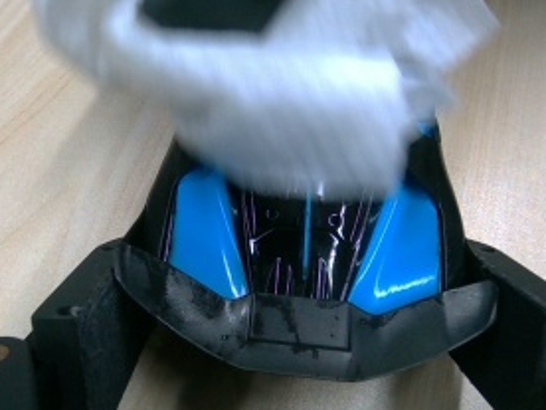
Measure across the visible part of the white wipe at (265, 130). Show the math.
Physical span ≈ 2.8 cm
Endpoints: (265, 30), (265, 191)
Span in the image = 191 - 30 = 161 px
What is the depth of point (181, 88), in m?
0.076
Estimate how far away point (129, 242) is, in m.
0.082
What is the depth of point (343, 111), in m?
0.068
